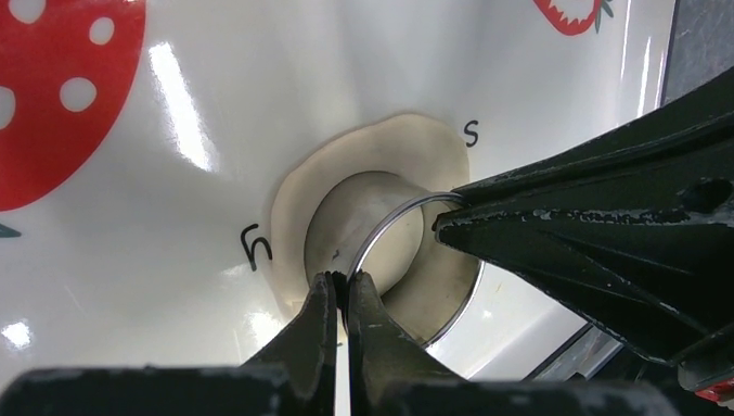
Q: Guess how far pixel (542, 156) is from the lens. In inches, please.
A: 8.9 in
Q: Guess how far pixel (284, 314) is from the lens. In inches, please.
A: 6.5 in
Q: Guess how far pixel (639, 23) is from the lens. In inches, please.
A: 9.3 in
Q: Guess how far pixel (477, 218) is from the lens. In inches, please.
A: 5.8 in
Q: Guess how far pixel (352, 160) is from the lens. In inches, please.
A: 6.3 in
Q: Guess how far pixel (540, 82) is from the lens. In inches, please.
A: 8.1 in
